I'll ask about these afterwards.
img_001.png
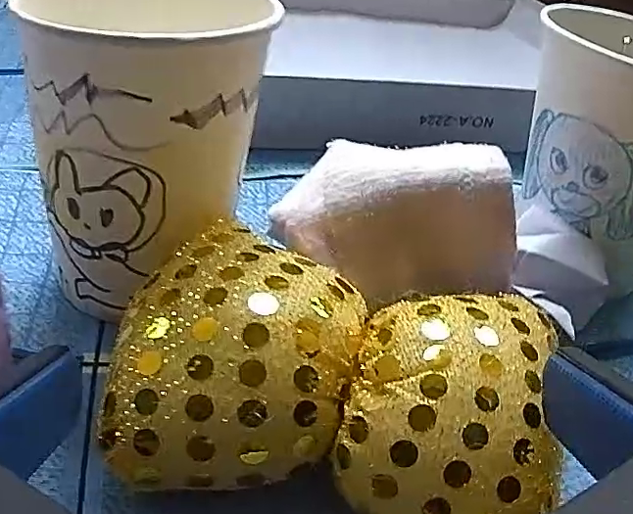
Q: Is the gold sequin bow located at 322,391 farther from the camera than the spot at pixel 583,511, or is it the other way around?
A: The gold sequin bow located at 322,391
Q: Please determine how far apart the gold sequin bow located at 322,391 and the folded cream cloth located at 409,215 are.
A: Approx. 2.6 inches
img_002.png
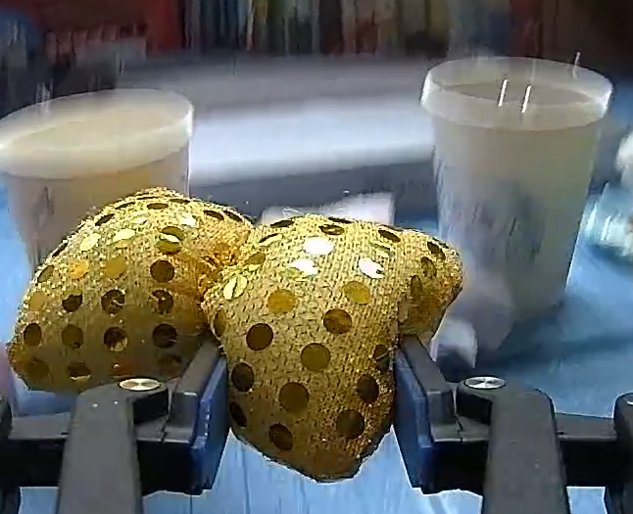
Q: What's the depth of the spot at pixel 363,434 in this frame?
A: Approx. 4.8 inches
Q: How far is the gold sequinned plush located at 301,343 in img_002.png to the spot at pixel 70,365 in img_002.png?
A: Approx. 2.4 inches
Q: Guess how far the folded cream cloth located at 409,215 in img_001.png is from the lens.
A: Approx. 8.1 inches
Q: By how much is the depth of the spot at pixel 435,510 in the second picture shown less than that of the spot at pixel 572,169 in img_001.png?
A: 1.3 inches
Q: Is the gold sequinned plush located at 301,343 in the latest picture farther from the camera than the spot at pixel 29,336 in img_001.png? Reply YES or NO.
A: NO
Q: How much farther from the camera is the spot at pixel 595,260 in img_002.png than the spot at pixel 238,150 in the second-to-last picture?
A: 5.0 inches
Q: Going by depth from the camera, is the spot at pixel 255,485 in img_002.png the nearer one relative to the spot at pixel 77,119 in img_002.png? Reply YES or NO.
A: YES
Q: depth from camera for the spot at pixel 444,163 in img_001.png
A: Approx. 8.1 inches
